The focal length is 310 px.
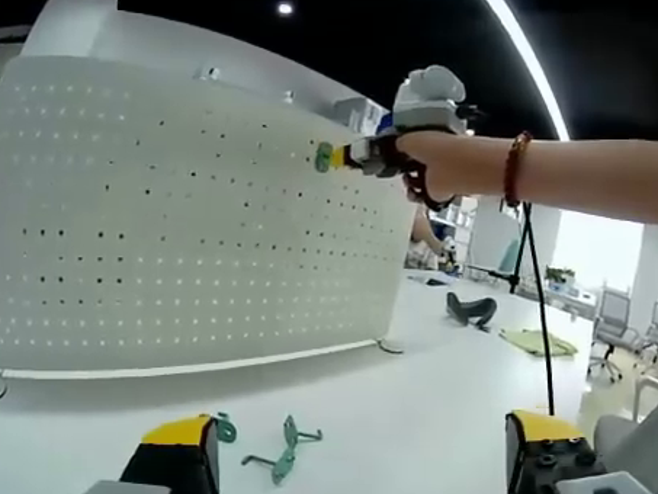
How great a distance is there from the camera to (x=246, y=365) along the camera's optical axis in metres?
0.421

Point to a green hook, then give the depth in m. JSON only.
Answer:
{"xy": [327, 156], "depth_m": 0.442}

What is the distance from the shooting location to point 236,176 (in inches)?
14.36

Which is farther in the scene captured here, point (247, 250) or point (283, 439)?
point (247, 250)

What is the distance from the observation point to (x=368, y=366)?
0.493 m

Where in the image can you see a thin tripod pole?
(543, 326)

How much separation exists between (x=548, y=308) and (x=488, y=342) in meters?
1.075

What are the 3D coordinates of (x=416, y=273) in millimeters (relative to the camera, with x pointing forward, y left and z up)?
(1755, -512, -155)

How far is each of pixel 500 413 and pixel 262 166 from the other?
1.641 feet

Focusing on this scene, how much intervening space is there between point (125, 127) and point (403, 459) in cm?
47.3

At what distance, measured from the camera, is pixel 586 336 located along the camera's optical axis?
904 mm

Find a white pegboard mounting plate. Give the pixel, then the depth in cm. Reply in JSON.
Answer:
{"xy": [176, 225], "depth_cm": 33.1}

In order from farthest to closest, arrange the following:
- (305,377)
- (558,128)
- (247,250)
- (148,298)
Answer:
(558,128), (305,377), (247,250), (148,298)

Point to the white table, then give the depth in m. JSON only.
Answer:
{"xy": [378, 400], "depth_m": 0.387}

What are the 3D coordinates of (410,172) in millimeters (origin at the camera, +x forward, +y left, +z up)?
(347, -94, 90)

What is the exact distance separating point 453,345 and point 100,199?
2.413 ft

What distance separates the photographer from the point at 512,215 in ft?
6.470

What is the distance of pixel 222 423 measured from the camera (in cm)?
25.8

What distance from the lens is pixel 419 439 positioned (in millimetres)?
303

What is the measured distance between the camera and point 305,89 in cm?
302.9

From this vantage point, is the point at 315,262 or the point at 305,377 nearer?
the point at 305,377
